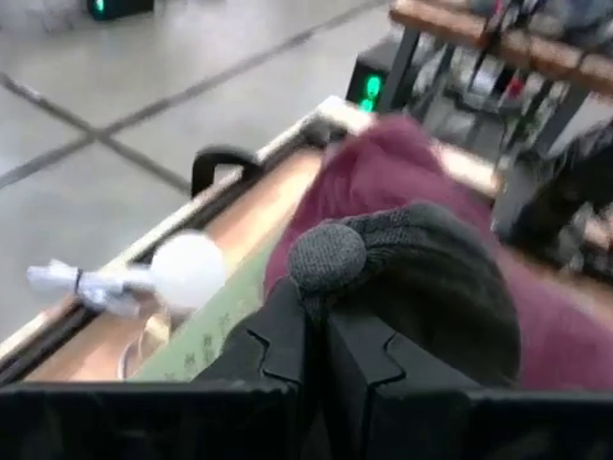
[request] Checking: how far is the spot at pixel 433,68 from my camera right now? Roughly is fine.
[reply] 2.7 m.
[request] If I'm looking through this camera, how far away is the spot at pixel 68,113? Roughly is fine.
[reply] 2.0 m.
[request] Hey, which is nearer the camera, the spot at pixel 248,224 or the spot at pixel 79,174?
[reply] The spot at pixel 248,224.
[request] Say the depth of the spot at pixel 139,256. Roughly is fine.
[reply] 0.4 m.
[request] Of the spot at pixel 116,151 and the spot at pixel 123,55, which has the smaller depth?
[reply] The spot at pixel 116,151.
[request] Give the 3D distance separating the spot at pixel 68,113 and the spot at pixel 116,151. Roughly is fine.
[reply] 0.4 m.
